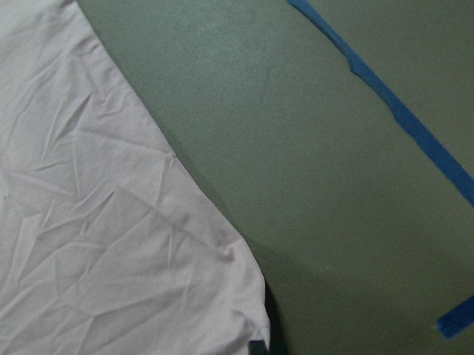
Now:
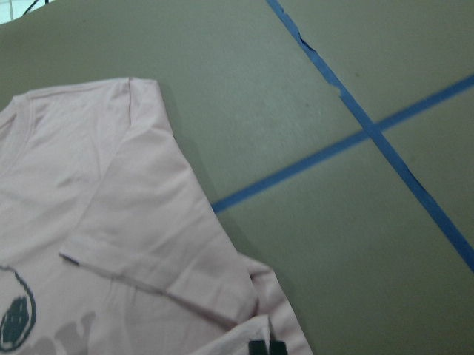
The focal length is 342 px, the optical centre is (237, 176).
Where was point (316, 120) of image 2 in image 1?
out of view
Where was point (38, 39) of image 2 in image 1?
out of view
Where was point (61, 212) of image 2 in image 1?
out of view
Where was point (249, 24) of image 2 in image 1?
out of view
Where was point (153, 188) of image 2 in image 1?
out of view
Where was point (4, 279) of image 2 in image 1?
out of view
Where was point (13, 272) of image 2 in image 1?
out of view
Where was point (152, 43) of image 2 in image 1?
out of view
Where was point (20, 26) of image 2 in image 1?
out of view
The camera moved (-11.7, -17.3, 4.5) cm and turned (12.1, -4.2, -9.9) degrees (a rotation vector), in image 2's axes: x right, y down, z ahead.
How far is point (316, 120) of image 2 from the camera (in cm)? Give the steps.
Same point in image 1: out of view, so can't triangulate
Depth by eye ≈ 30.9 cm
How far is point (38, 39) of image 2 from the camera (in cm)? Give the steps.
Same point in image 1: out of view, so can't triangulate
Depth by eye ≈ 45.2 cm
